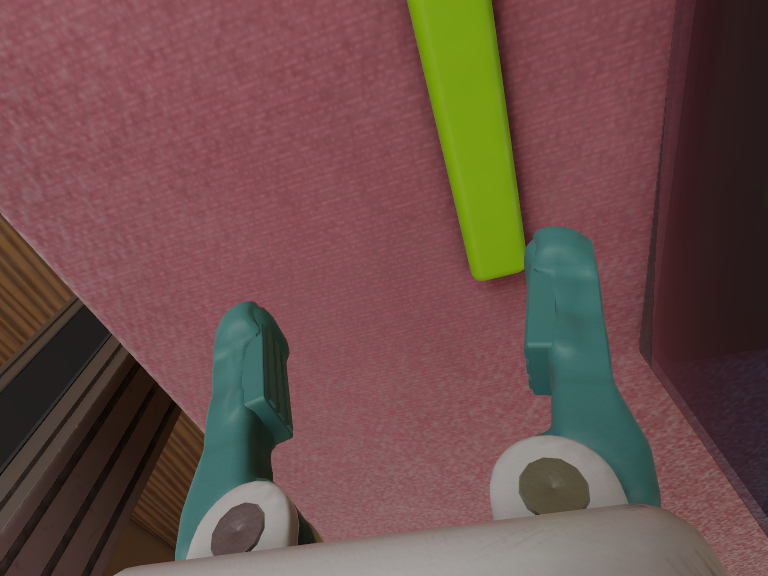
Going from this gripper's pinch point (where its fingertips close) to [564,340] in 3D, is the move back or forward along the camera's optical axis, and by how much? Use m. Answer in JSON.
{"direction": "back", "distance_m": 0.043}

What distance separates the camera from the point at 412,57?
0.150 m

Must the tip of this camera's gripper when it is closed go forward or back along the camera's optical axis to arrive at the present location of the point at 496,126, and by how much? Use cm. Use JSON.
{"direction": "forward", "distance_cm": 3.0}

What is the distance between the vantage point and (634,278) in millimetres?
205

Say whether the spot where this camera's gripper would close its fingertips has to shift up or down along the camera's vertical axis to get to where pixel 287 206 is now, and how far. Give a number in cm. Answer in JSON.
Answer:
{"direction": "up", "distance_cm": 3.8}

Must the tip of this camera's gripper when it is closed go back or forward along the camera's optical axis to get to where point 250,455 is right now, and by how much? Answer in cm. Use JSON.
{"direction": "back", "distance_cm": 3.8}

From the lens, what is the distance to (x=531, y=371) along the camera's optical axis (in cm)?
8.7

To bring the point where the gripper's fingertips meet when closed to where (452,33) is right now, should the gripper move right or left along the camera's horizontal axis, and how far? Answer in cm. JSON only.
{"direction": "right", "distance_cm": 1.9}

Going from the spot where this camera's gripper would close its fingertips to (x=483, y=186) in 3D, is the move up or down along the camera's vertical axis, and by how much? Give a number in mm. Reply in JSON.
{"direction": "up", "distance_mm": 43}

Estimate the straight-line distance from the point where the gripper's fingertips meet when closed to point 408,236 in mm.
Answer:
74

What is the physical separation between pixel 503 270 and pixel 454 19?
10.1 centimetres

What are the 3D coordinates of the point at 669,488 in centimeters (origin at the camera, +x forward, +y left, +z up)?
(31.8, -21.8, -15.3)

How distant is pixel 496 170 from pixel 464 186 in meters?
0.013

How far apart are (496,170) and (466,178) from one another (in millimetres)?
12

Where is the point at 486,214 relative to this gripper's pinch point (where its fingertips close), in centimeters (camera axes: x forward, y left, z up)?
(5.0, -3.9, 3.3)

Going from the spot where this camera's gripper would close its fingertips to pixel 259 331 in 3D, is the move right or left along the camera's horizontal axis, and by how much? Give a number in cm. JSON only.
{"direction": "left", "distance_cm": 3.8}

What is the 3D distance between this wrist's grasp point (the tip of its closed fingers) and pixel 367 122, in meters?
0.079

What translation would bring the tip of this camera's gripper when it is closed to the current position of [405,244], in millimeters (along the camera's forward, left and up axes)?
(72, -6, 22)

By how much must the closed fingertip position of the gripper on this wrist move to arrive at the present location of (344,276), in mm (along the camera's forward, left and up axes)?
(83, 23, 8)

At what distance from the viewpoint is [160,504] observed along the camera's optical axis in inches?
73.08
